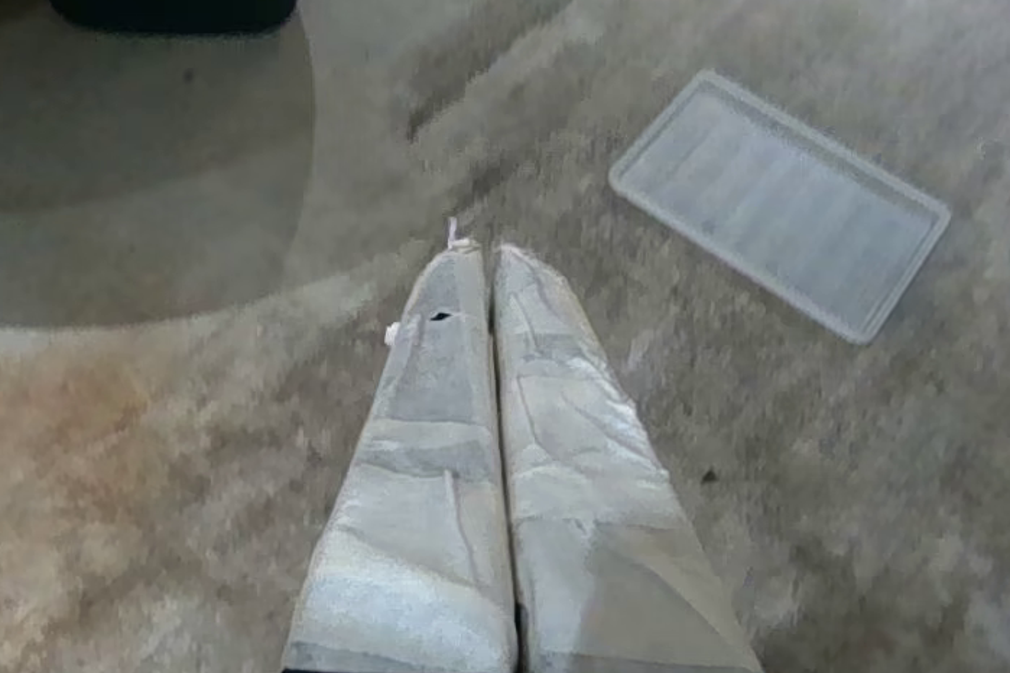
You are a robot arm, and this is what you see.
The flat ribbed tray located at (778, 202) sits 86.5 cm from the camera.
